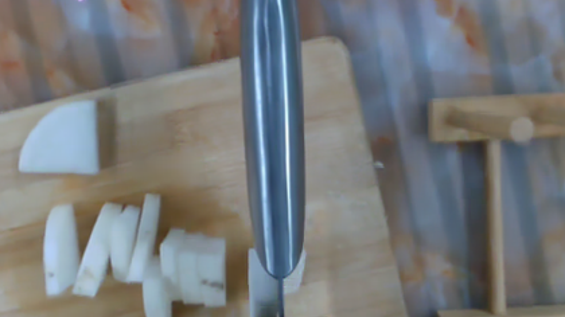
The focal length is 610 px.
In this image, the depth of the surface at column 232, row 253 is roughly 31.4 centimetres.
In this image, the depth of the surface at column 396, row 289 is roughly 31.4 centimetres.
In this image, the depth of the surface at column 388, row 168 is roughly 32.7 centimetres.
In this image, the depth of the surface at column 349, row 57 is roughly 30.9 centimetres.
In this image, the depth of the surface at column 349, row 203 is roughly 31.1 centimetres.
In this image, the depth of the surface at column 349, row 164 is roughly 31.0 centimetres.
